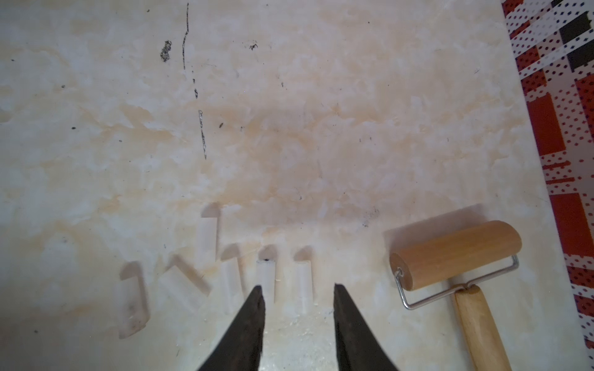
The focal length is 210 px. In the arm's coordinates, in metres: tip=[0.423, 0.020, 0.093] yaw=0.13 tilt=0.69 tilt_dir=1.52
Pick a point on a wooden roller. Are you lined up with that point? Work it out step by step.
Wooden roller: at (453, 254)
Spot straight below the gripper: (285, 268)
Offset right in the picture ≈ 0.131 m
Offset up in the picture ≈ 0.013 m
Picture right, in the arm's axes = (cos(yaw), sin(yaw)) = (cos(0.13), sin(0.13)) = (0.992, 0.130)
Picture up, in the arm's axes = (-sin(yaw), cos(yaw)) = (-0.130, 0.992)
Move = offset right * picture right + offset up * picture up = 0.131 * (0.992, 0.130) + 0.013 * (-0.130, 0.992) = (0.128, 0.030) m
Target = tip + move = (0.423, 0.020) + (0.128, 0.030) = (0.551, 0.050) m
Length of the move = sqrt(0.128^2 + 0.030^2) = 0.131 m
Lined up (within 0.02 m)? 0.131 >= 0.02, so no
